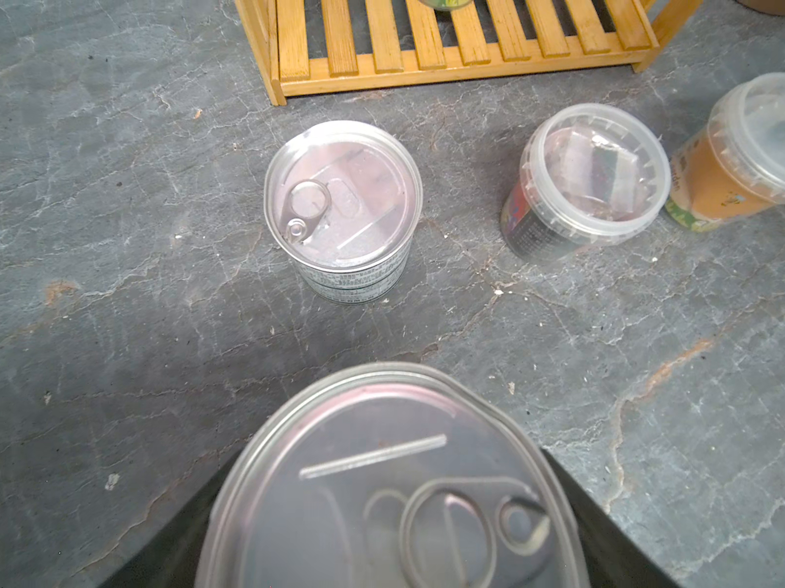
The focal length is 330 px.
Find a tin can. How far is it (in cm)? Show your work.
Position in the image: (343, 208)
Endpoints: (264, 186), (414, 231)
Size in the image = sqrt((414 - 264)**2 + (231 - 186)**2) = 157 px
Actual size ~ 7.3 cm
Distance from the camera = focal length * actual size / size in the image = 330 * 7.3 / 157 = 15.3 cm
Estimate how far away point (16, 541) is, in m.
0.17
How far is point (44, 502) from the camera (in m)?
0.17
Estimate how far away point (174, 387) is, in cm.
18.8
